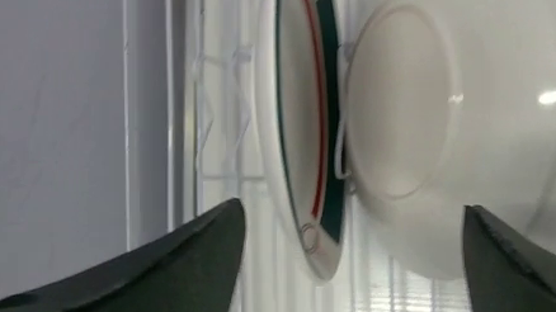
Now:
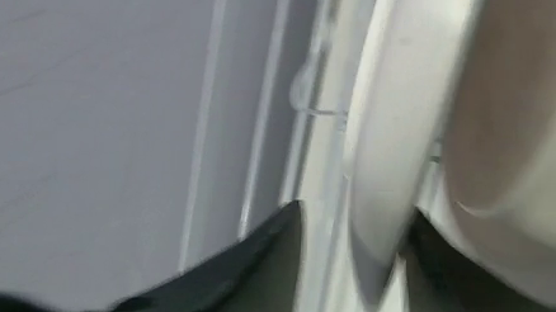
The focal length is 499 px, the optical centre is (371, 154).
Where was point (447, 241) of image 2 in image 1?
on the gripper
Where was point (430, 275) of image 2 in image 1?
on the gripper
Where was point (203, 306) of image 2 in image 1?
on the gripper
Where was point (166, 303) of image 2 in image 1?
on the gripper
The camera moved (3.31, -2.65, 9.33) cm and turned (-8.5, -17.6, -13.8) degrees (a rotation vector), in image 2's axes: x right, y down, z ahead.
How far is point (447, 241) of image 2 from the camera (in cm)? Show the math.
Same point in image 1: it moves with the camera, so can't triangulate
Estimated depth: about 10.9 cm
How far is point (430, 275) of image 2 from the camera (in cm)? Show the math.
Same point in image 1: it moves with the camera, so can't triangulate
Estimated depth: about 9.1 cm
